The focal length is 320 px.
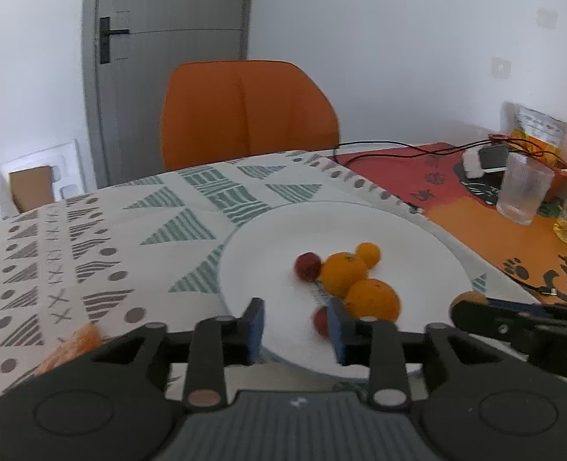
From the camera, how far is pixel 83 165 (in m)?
1.35

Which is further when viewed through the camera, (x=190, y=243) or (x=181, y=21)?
(x=181, y=21)

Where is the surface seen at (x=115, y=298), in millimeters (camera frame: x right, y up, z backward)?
(-143, -57, -237)

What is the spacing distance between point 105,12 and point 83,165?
0.77 metres

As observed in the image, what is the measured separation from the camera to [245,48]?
5.024 feet

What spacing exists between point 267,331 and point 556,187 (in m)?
0.66

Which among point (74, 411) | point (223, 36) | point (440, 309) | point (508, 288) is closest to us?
point (74, 411)

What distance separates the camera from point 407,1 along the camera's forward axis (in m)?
0.72

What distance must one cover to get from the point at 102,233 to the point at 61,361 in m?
0.18

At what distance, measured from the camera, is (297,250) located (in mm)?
295

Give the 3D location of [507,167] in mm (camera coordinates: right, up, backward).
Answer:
(358, 102, -408)

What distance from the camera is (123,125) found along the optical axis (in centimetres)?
137.4

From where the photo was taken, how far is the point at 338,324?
110mm

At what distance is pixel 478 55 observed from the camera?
0.62 meters

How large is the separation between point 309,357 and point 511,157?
44.6 cm

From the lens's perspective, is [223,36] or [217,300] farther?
[223,36]

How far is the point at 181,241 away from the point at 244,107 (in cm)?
54.6

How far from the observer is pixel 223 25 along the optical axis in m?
1.39

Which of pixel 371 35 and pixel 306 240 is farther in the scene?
pixel 371 35

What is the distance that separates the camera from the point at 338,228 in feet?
1.03

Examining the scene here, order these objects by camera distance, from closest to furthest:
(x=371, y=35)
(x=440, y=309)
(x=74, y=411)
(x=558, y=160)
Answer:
(x=74, y=411) < (x=440, y=309) < (x=558, y=160) < (x=371, y=35)

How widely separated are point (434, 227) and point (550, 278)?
18.2 cm

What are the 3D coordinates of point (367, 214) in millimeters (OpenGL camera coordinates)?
(86, 16, -316)
